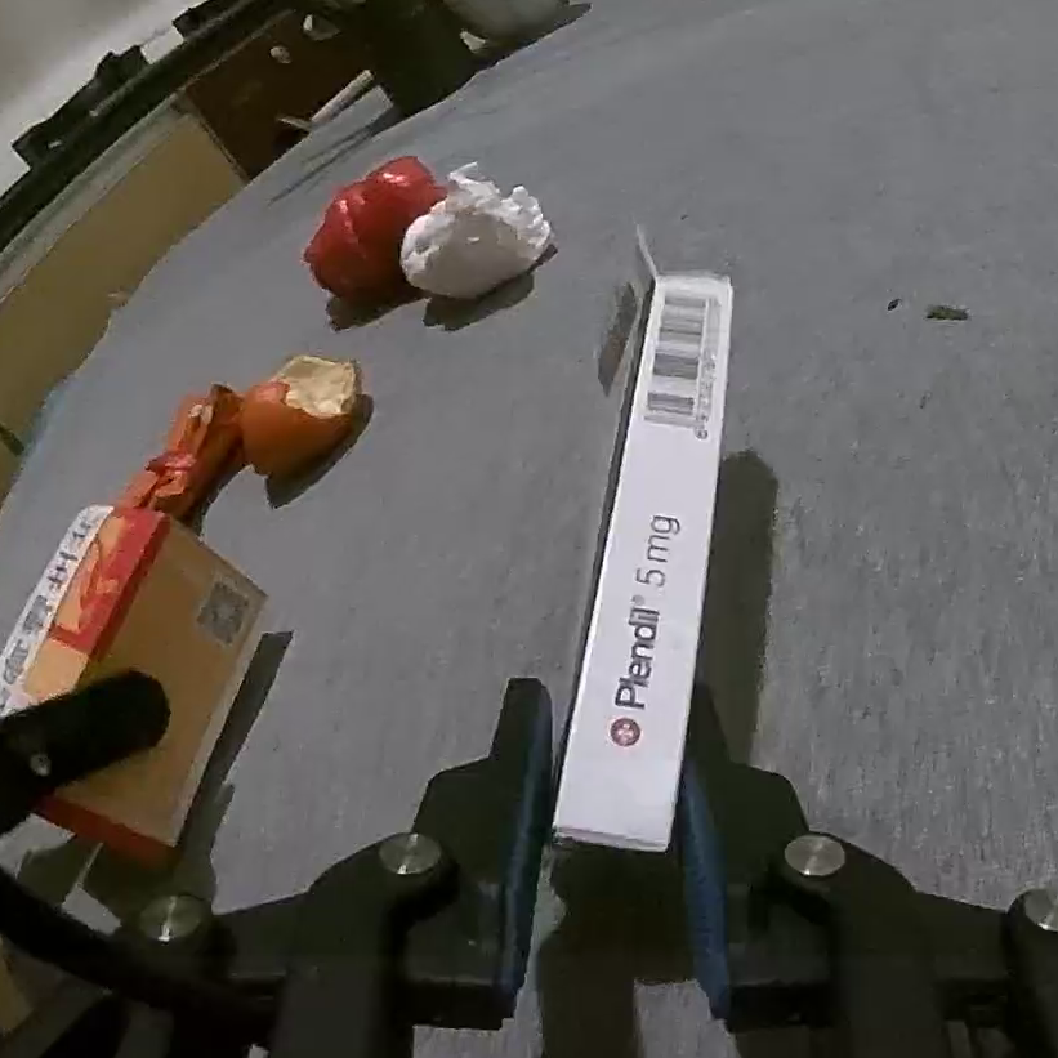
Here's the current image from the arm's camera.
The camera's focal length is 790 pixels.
* **the long white box near (661, 514) depth from viewpoint:** 11.3 centimetres
* **breadth of the long white box near (661, 514):** 1.5 centimetres
